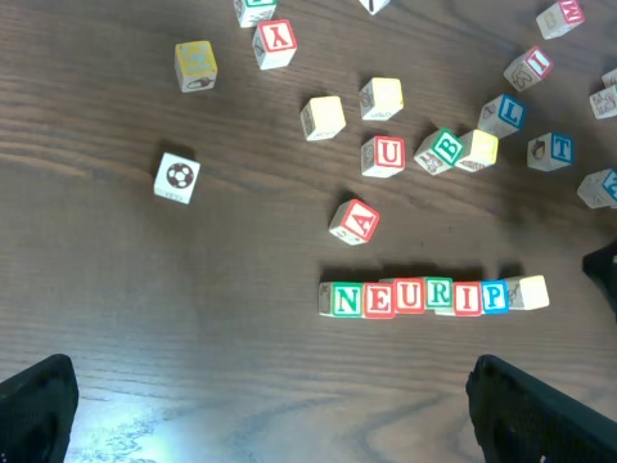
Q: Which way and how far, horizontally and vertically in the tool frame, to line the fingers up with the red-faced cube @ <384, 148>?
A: Right by 10.8 cm, then down by 2.8 cm
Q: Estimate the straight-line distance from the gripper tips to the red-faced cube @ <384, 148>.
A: About 33.1 cm
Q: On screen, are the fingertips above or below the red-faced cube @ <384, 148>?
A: Below
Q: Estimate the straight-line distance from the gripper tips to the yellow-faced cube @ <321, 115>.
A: About 31.6 cm
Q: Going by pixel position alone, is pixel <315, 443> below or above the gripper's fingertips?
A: Below
